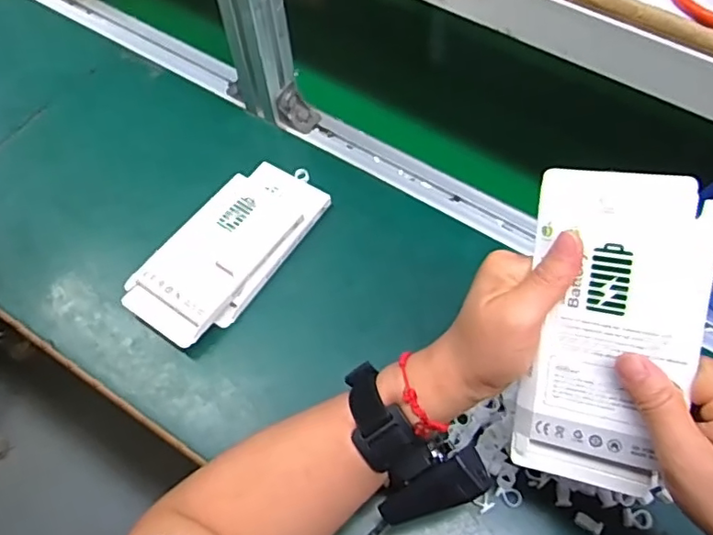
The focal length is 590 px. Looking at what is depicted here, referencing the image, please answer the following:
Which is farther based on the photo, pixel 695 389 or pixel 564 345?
pixel 564 345

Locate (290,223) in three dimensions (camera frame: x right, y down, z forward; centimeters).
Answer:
(-5.8, -3.9, 51.7)

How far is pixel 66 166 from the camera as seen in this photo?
22.52 inches

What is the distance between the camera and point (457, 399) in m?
0.34

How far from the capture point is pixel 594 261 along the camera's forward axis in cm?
30.7

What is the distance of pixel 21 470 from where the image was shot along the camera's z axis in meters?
1.15

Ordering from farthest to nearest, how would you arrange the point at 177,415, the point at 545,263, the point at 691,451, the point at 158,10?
the point at 158,10 > the point at 177,415 > the point at 545,263 > the point at 691,451

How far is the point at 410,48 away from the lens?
88.1cm

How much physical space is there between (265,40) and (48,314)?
30.1cm

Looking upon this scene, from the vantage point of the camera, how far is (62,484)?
1150mm

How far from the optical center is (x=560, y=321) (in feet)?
1.05

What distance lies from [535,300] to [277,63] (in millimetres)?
369

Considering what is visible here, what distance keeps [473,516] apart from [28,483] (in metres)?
1.05

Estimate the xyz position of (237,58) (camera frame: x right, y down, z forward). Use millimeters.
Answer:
(-111, -196, 555)

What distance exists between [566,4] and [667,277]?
195 millimetres

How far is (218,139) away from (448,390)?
37.9 centimetres

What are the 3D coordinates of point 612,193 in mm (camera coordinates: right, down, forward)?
(133, -39, 302)

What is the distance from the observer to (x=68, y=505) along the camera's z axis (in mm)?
1143

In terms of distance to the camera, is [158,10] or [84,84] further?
[158,10]

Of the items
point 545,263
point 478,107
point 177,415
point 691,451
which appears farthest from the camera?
point 478,107

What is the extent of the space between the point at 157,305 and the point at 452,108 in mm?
553

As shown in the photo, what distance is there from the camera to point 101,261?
0.53 metres

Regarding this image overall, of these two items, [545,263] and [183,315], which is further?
[183,315]
